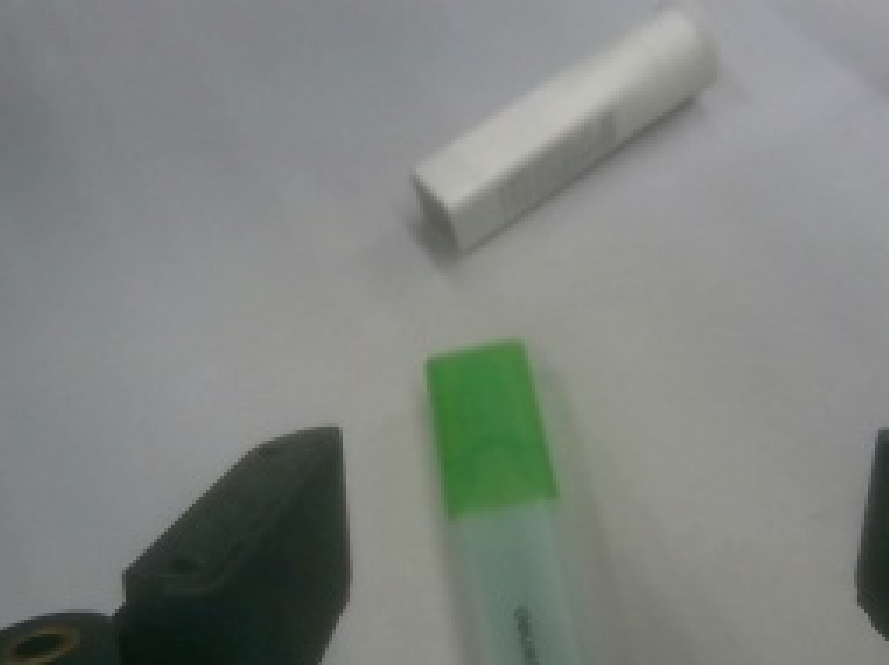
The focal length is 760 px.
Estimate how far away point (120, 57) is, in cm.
24.8
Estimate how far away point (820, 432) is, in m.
0.177
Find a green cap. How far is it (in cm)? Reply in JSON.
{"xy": [481, 383], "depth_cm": 17.1}
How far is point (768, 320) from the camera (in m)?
0.190
